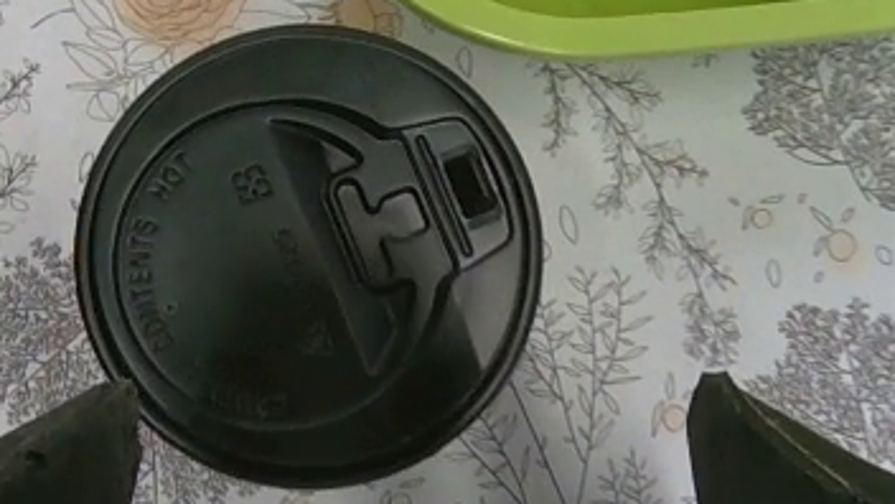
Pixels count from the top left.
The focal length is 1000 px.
Question: am i left of the black lid at pixel x=311, y=227
Answer: No

Question: How far must the jaws travel forward to reach the level of the black lid at pixel x=311, y=227, in inches? Round it. Number only.
Answer: 2

